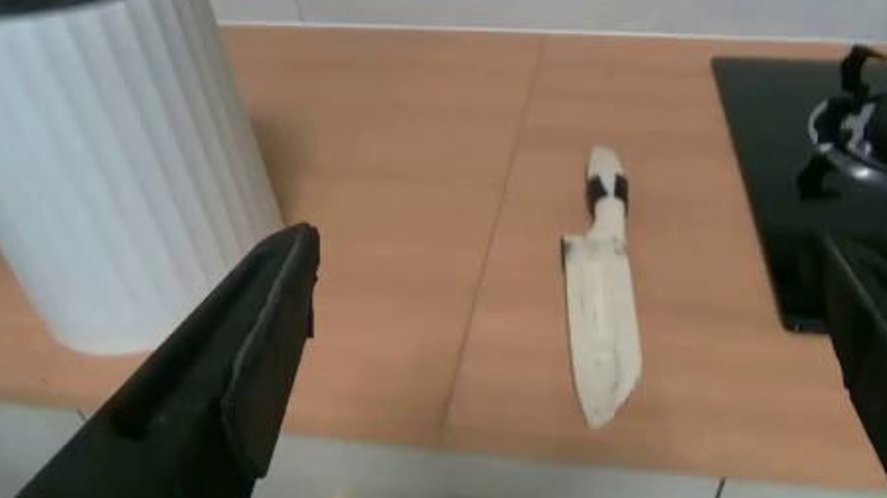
if the fingers only open to 2.7 inches, is the blade narrow enough for them? Return JSON. -> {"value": true}
The blade stays where it is. Does the handle need to move up or down in the image to get there? Return JSON. -> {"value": "down"}
